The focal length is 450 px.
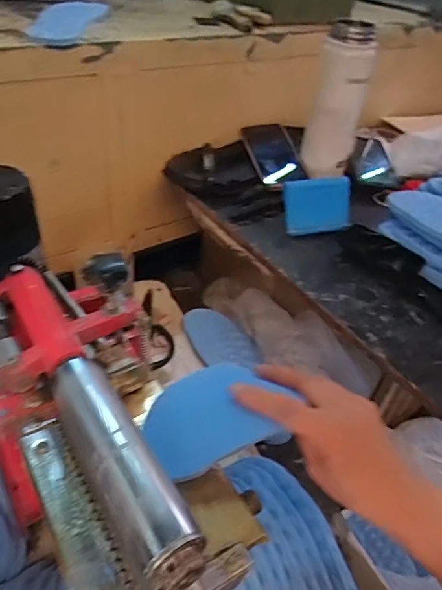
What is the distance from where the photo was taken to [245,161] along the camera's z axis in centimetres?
72.0

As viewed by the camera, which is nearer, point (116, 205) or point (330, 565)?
point (330, 565)

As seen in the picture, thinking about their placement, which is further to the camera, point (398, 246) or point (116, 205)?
point (116, 205)

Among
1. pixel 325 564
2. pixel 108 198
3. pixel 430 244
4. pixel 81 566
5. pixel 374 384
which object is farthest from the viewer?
pixel 108 198

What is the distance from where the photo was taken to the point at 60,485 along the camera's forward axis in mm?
319

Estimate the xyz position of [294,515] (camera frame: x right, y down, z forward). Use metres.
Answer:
(0.076, 0.228, 0.470)

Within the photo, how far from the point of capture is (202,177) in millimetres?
661

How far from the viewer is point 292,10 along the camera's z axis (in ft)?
2.59

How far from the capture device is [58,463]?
0.33 m

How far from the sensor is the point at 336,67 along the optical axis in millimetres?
615

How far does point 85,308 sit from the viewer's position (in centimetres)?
44.4

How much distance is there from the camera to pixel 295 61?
0.75 metres

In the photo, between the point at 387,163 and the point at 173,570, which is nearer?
the point at 173,570

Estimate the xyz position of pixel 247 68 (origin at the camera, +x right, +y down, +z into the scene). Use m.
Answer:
(0.042, -0.365, 0.732)

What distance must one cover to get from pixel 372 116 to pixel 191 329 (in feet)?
2.10

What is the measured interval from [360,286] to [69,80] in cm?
45.9

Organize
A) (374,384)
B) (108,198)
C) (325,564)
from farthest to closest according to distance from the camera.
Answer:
1. (108,198)
2. (374,384)
3. (325,564)

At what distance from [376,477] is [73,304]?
305mm

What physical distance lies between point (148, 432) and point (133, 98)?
0.49 m

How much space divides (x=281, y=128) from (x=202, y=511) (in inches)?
24.91

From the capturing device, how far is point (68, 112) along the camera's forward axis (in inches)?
24.25

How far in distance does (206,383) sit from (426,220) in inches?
14.21

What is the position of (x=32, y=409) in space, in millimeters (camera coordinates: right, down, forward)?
(-150, 91, 362)
